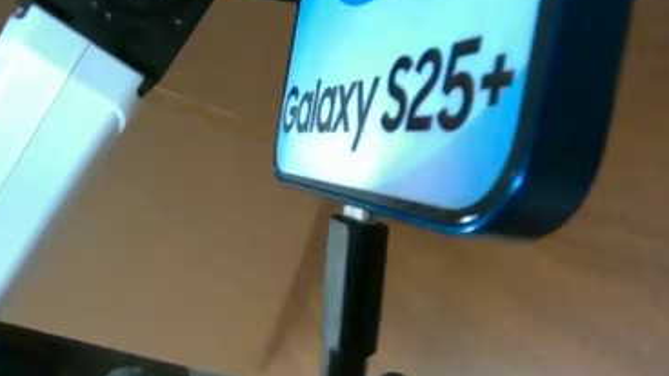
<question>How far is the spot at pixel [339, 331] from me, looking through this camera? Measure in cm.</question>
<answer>It's about 8.3 cm away.</answer>
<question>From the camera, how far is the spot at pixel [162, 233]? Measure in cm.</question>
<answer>87.7 cm.</answer>
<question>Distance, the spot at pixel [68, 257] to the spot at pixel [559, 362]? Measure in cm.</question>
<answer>~68.1 cm</answer>
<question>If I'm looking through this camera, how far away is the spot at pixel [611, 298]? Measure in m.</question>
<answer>0.414 m from the camera.</answer>
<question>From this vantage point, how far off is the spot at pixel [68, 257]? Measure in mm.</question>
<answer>Approximately 836 mm.</answer>
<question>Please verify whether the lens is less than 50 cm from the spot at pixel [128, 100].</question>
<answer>yes</answer>
